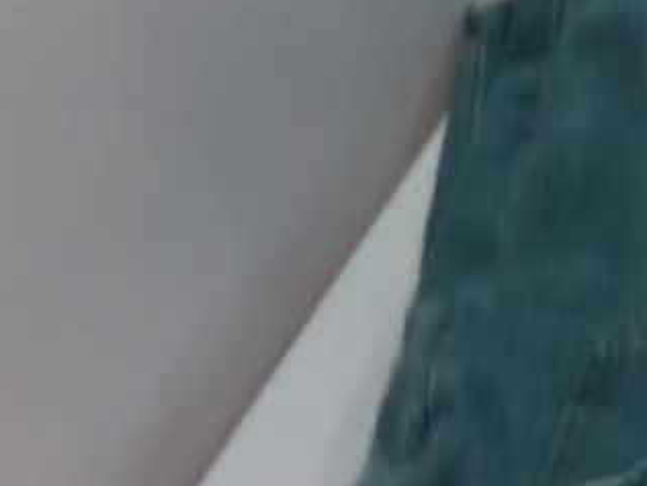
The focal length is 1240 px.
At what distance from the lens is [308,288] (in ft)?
1.620

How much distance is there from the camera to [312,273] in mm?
495

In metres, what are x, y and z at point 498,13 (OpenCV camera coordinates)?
(0.079, -0.104, 0.558)

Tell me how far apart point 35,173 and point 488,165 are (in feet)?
0.654

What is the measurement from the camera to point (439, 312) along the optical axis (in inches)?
17.98

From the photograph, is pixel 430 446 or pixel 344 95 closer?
pixel 430 446

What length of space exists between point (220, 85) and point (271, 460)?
5.28 inches

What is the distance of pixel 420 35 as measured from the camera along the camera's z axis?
0.530m

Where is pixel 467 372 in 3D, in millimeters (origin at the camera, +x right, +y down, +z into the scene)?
(50, 45, 429)

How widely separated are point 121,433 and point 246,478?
50 mm

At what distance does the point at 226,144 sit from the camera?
1.442 feet

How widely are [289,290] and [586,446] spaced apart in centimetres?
13.8

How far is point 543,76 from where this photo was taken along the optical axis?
0.527 m

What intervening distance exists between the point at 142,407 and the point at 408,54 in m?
0.192

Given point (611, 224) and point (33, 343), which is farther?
point (611, 224)

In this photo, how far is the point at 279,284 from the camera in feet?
1.569

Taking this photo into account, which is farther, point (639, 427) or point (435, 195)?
point (435, 195)

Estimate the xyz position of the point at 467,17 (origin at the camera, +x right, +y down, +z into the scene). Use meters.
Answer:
(0.065, -0.102, 0.559)

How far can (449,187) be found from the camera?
504 mm

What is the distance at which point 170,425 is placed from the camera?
443 mm

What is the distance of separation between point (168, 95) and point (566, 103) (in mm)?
179
